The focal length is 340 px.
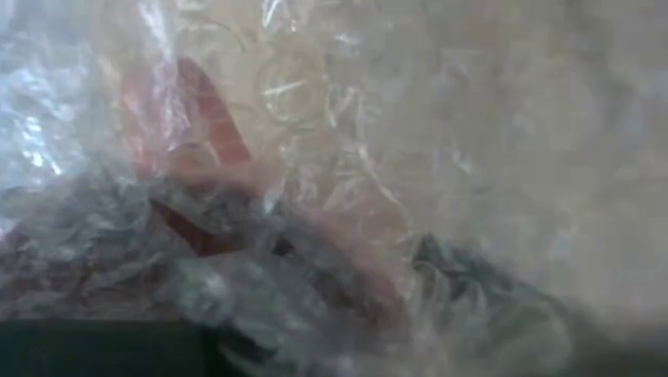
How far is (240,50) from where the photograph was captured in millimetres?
155

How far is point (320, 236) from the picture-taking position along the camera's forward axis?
0.489 feet

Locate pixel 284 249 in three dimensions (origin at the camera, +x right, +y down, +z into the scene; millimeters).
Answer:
(-21, 27, 150)

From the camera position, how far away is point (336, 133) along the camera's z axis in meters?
0.153

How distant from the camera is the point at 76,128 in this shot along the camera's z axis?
0.504ft

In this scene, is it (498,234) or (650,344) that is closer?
(650,344)

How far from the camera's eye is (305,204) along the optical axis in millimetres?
151

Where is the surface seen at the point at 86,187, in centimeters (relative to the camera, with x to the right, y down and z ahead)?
(-11.0, 0.0, 15.1)

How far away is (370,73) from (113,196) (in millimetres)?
127

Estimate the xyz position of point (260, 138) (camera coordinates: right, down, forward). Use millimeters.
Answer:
(-33, -22, 153)

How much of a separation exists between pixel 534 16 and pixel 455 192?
0.080m

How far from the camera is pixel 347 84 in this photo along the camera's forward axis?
0.504ft

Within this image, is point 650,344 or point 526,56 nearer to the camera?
point 650,344

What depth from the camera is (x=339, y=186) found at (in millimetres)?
152

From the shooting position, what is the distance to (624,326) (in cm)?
14.1

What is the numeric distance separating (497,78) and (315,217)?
0.099 m

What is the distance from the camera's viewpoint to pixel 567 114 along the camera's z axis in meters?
0.144

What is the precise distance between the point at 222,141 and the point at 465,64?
0.113 metres

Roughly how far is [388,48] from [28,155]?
16.7 centimetres

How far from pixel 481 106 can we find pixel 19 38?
8.16 inches

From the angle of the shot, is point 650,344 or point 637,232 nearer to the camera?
point 650,344
